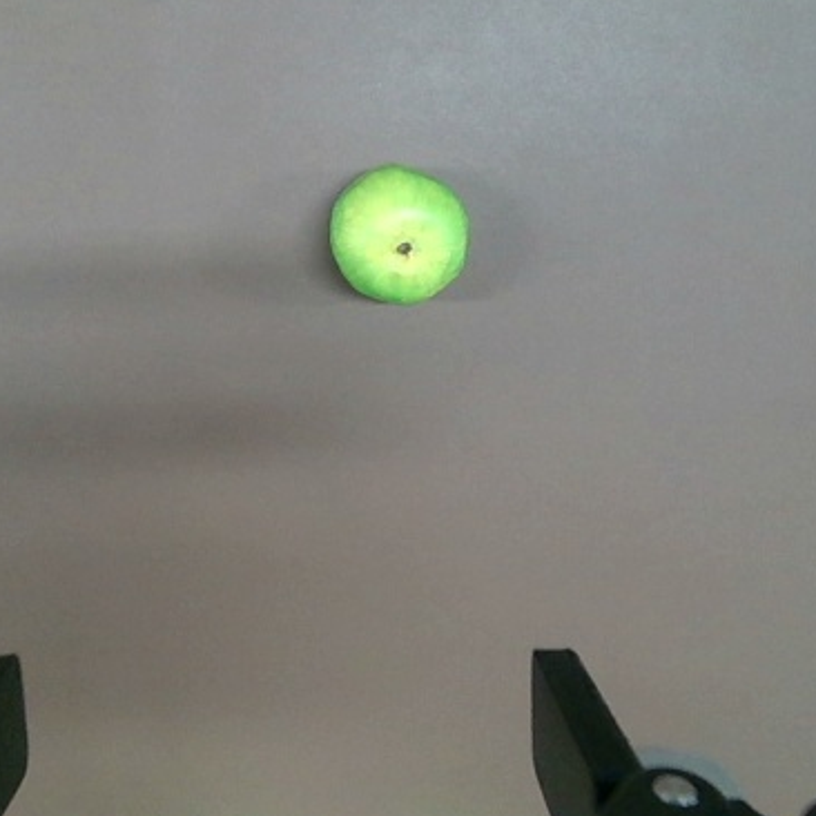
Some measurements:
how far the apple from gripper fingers approx. 12.8 inches
